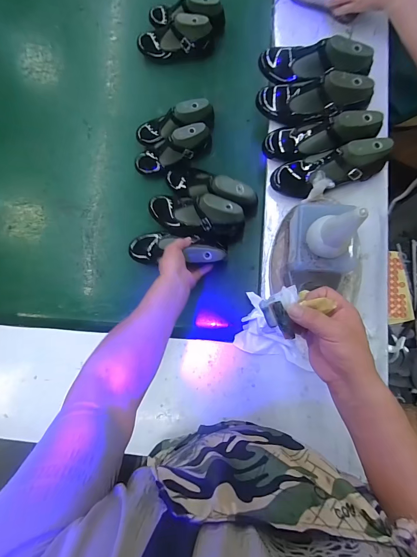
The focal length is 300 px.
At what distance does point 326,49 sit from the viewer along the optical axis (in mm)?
596

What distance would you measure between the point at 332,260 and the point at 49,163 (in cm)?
74.0

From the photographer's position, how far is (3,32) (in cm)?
91.8

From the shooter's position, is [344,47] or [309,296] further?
[344,47]

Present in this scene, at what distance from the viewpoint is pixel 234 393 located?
2.070 feet

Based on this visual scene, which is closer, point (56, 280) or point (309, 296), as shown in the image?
point (309, 296)

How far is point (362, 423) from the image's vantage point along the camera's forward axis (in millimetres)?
348

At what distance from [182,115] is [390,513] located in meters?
0.76

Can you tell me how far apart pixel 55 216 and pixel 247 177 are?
49.7 cm

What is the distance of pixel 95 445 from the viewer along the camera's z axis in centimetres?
27.3

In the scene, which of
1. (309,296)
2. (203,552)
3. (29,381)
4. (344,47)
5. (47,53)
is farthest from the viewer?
(47,53)

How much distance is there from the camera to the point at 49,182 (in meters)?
0.79

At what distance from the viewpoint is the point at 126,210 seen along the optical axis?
2.542 ft

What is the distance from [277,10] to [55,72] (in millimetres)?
597

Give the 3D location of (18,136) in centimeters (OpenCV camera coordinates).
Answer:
(-52.1, -38.7, 83.0)

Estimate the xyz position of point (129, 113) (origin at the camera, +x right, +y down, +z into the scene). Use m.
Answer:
(-0.207, -0.432, 0.794)

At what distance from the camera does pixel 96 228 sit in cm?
77.0

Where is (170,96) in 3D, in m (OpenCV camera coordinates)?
(-0.098, -0.474, 0.792)

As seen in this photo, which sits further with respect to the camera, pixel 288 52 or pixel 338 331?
pixel 288 52

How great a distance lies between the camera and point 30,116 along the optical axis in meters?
0.84

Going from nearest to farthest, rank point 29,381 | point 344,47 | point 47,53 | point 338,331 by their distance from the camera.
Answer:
point 338,331, point 344,47, point 29,381, point 47,53

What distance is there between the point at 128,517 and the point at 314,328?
0.26m

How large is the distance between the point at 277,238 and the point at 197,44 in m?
0.55
